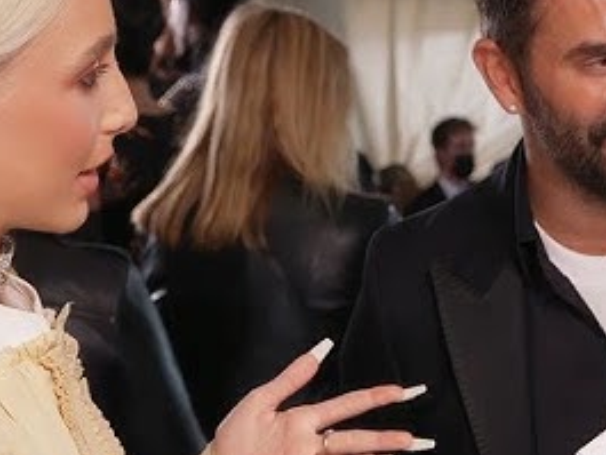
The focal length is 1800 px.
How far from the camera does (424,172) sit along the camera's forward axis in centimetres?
994

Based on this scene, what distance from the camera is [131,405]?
2.93 metres

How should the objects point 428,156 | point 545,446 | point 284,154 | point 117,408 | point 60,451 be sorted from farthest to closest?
point 428,156, point 284,154, point 117,408, point 545,446, point 60,451

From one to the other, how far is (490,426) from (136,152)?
2051mm

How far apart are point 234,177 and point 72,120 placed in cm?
192

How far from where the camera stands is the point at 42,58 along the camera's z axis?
1549 mm

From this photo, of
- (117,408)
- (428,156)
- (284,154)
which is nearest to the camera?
(117,408)

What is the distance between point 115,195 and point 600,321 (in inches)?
82.9

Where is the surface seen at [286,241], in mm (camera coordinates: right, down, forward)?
(-30, 27, 3493)

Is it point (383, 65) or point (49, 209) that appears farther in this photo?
point (383, 65)

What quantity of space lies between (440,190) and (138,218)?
3327 millimetres

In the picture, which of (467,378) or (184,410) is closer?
(467,378)

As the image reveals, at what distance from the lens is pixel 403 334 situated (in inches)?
87.7

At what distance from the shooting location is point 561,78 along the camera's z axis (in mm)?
2169

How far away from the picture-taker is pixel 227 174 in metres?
3.50

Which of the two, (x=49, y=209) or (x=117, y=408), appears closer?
(x=49, y=209)

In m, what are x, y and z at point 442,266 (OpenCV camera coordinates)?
(0.17, 0.05, 2.21)

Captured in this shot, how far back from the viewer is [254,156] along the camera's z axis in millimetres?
3499

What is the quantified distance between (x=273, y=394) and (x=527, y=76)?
644 millimetres

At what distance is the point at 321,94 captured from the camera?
3539 millimetres

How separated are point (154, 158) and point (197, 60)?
0.53 metres

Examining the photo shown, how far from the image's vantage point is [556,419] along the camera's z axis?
2107 mm

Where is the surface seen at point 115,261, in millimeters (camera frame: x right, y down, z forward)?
(-299, 55, 2923)
